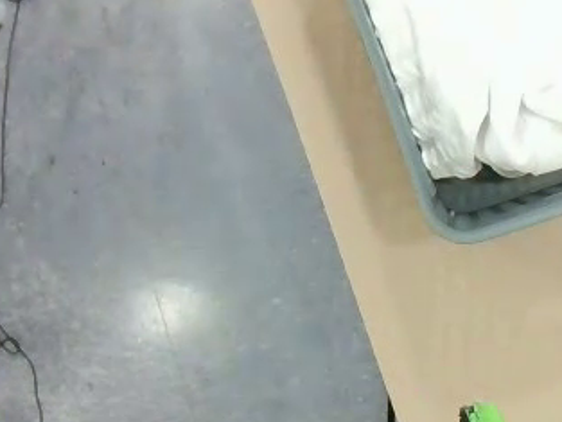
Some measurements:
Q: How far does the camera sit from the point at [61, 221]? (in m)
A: Close to 1.524 meters.
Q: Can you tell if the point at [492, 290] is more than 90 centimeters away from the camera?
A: No.
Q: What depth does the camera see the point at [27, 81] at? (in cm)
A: The point at [27, 81] sits about 154.9 centimeters away.
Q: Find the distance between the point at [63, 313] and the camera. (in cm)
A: I'd say 152.9 centimeters.
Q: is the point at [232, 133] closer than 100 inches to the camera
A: Yes.
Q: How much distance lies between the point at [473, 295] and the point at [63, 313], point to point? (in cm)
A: About 128.2 centimeters.
